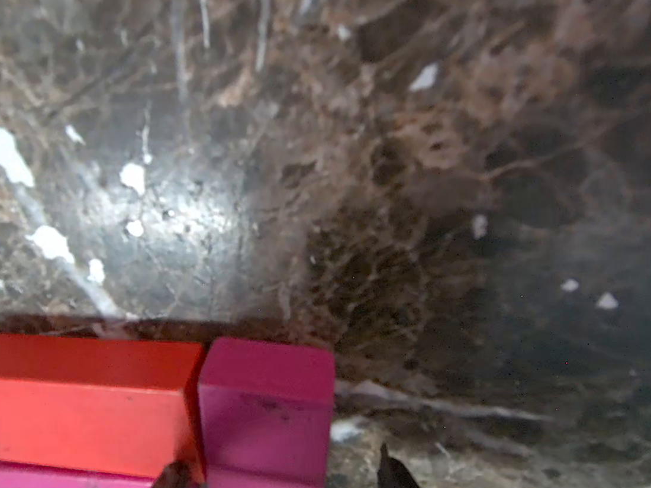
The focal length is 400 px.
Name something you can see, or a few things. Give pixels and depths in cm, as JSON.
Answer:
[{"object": "magenta block", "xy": [263, 426], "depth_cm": 8.3}, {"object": "red block", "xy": [80, 402], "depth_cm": 8.3}]

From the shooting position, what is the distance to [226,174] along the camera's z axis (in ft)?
0.247

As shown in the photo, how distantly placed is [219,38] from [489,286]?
0.218 ft

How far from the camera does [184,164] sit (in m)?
0.075

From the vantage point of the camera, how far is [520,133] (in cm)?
7.1

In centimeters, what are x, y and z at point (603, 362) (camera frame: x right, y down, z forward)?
(5.7, 2.3, 9.0)

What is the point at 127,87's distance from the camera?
0.226ft

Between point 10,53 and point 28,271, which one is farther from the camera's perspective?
point 28,271

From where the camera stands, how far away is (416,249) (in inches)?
3.17

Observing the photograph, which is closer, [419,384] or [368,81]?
[368,81]

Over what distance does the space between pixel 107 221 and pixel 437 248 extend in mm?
68

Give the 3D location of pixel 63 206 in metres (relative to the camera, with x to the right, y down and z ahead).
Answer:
(-0.056, -0.007, 0.079)

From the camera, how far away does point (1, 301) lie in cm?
9.1

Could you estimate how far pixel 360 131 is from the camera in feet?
0.233

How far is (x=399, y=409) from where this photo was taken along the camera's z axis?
9.9cm

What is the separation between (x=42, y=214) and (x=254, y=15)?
0.197ft
